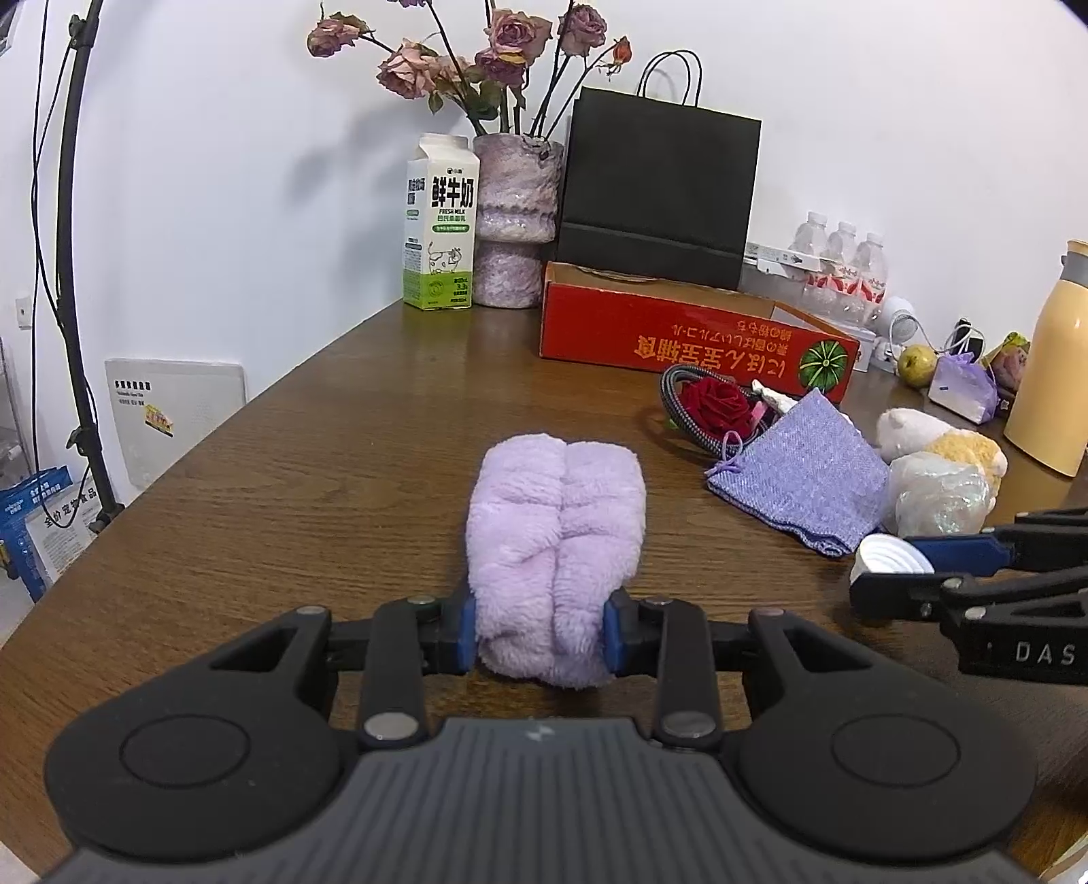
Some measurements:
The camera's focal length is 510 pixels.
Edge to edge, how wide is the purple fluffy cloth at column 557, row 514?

4.5 cm

